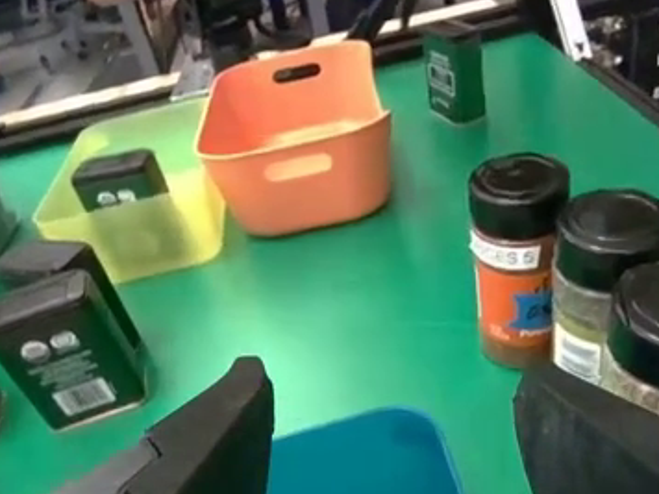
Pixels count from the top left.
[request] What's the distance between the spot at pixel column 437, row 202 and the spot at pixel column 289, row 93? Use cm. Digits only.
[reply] 21.7
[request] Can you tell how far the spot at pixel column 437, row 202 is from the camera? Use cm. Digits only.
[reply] 47.6
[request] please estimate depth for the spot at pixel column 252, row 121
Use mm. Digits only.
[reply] 607
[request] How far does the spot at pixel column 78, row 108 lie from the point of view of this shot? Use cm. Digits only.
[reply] 82.6
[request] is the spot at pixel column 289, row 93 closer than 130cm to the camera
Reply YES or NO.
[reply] YES
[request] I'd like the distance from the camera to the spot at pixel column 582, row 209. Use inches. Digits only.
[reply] 9.5
